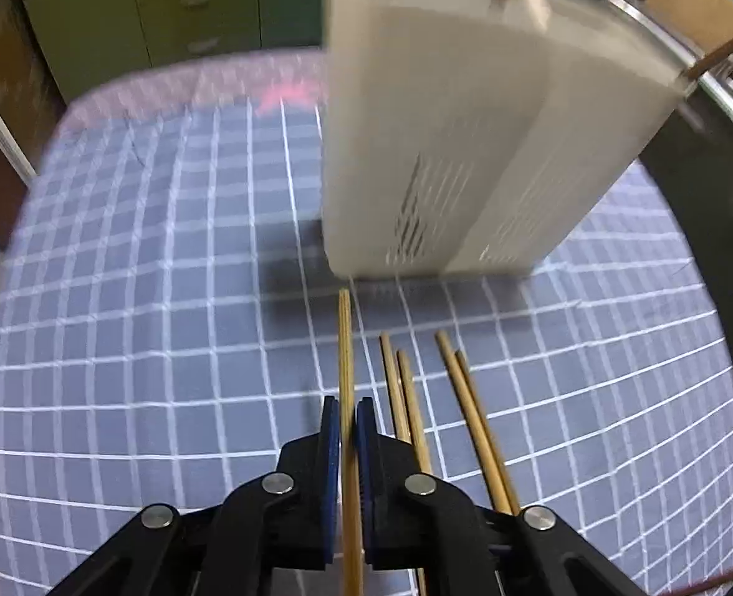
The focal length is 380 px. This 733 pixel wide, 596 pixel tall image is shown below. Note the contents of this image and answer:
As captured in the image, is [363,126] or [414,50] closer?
[414,50]

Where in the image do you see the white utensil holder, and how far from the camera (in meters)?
[448,157], 0.129 meters

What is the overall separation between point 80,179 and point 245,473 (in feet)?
0.831

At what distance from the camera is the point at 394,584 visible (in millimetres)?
147

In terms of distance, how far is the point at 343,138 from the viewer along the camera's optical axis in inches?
4.86

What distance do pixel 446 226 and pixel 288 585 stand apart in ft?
0.609

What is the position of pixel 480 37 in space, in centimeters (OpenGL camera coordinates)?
(3.1, 7.0, -8.3)

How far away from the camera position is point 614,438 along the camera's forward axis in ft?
0.628

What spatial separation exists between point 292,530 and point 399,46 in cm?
11.8

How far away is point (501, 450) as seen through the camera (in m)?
0.183

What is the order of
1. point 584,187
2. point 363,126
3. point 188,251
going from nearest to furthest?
point 363,126, point 584,187, point 188,251

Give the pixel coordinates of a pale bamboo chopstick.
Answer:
(346, 344)

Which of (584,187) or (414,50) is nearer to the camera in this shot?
(414,50)

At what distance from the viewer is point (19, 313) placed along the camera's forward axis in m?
0.177

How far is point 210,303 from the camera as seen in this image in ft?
0.652

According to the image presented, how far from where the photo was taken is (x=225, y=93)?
282mm

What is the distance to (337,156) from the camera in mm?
133

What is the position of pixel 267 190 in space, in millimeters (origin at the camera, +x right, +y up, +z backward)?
(-64, 71, -237)

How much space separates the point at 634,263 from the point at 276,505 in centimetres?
31.1
